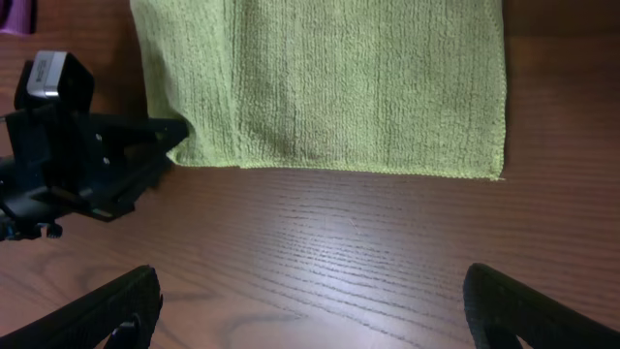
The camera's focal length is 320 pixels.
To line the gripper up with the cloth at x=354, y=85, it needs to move 30 millimetres right.
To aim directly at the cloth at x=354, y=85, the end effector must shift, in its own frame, up.
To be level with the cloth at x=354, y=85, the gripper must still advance 140 millimetres.
